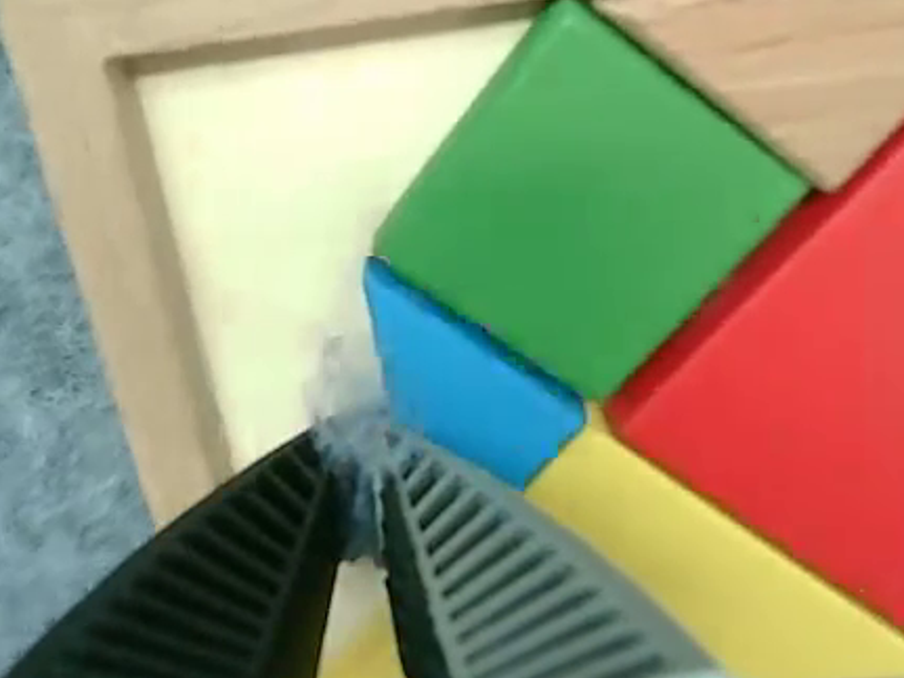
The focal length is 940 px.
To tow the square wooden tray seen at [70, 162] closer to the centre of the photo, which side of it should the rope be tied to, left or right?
right
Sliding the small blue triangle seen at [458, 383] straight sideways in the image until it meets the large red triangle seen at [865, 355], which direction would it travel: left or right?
right
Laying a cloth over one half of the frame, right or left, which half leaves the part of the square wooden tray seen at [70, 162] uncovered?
right
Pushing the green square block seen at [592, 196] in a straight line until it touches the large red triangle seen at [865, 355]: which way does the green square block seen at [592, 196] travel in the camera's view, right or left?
right
